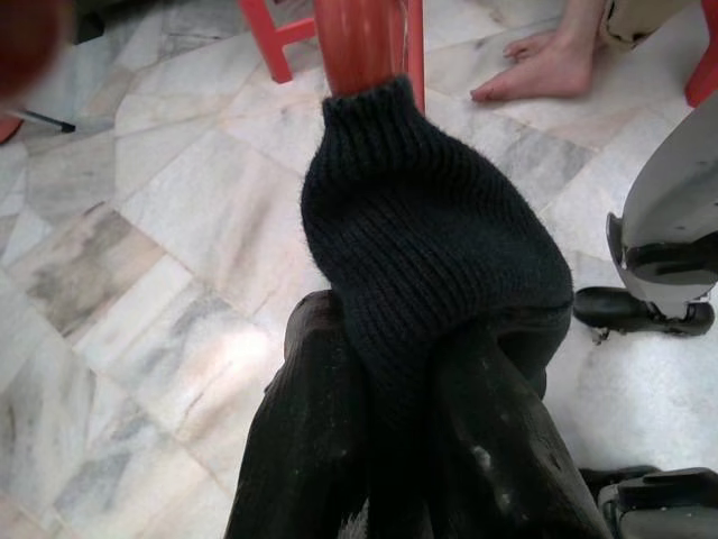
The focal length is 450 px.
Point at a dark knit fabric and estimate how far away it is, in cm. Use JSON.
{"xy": [427, 244], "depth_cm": 6.6}
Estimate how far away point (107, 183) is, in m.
1.152
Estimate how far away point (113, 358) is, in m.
0.961
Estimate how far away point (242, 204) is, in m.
1.004
